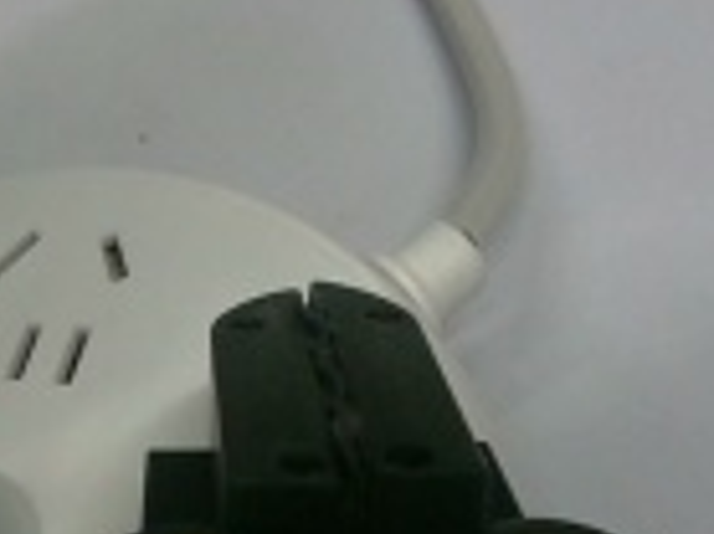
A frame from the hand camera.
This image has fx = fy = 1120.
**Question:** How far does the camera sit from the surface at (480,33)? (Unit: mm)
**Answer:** Looks like 187 mm.

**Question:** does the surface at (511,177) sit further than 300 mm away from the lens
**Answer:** Nope.

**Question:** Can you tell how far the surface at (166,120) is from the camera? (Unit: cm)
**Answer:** Its depth is about 19.2 cm.

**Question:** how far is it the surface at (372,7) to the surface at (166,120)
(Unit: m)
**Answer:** About 0.041 m apart.

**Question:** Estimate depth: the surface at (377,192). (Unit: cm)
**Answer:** Maybe 17.3 cm.

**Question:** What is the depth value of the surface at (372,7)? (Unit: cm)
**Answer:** That's 20.0 cm.

